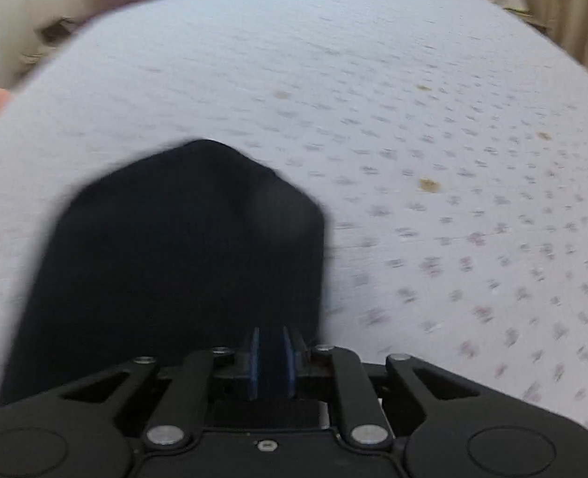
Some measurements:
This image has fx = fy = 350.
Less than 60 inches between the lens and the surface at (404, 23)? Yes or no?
yes
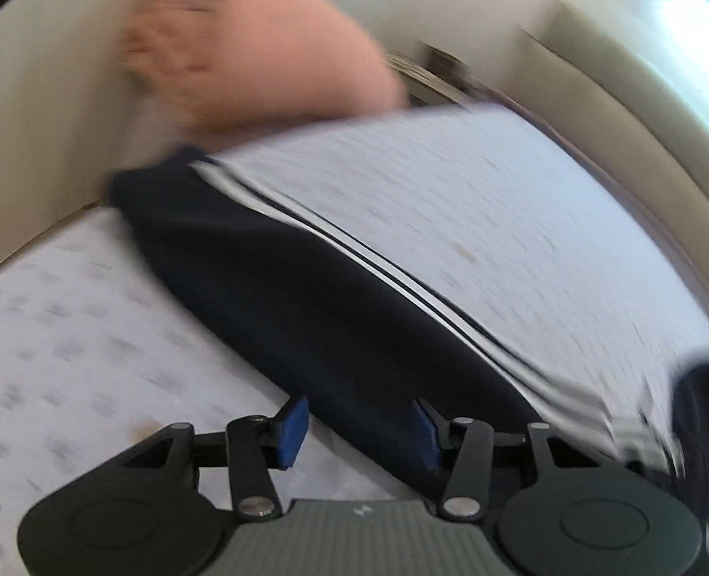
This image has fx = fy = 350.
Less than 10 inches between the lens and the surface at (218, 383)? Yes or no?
yes
